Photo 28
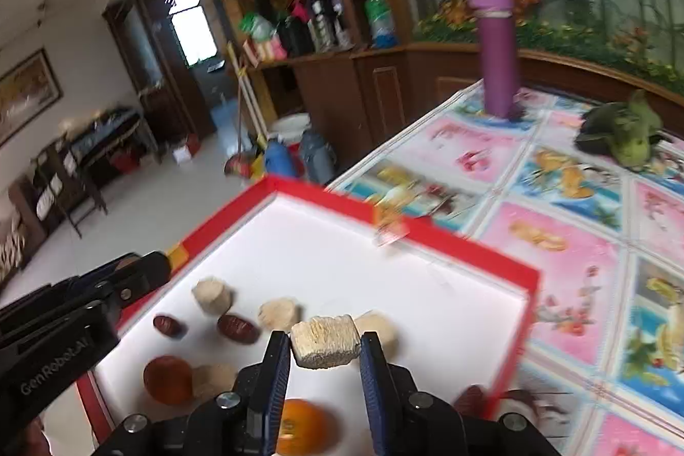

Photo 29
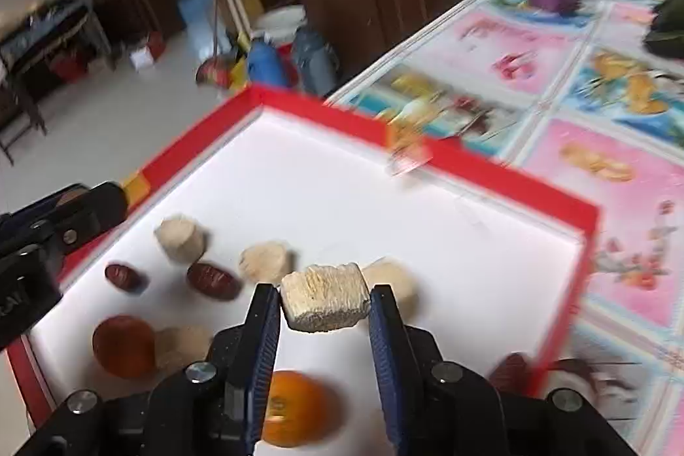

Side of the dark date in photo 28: right.
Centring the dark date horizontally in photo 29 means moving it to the left.
